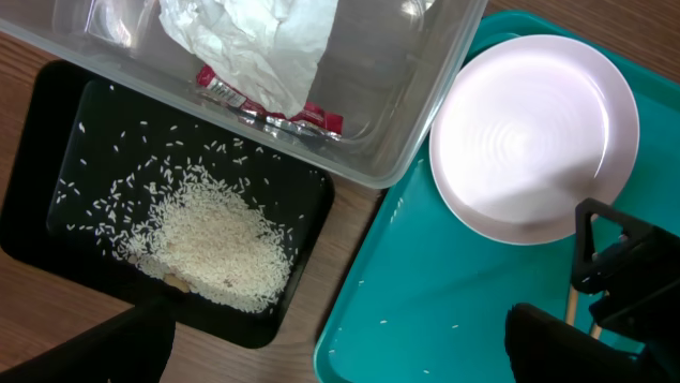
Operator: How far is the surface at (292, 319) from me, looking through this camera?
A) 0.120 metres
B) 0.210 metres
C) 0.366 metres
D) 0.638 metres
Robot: C) 0.366 metres
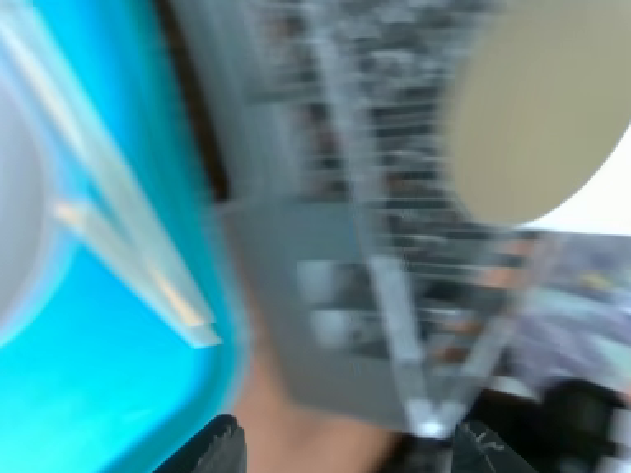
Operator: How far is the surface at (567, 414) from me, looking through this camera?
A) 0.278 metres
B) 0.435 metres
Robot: B) 0.435 metres
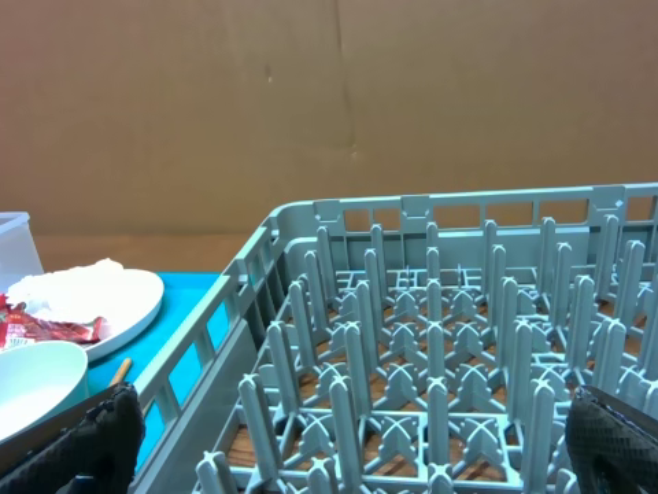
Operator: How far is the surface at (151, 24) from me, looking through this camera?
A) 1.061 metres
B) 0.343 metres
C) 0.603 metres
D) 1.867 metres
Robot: C) 0.603 metres
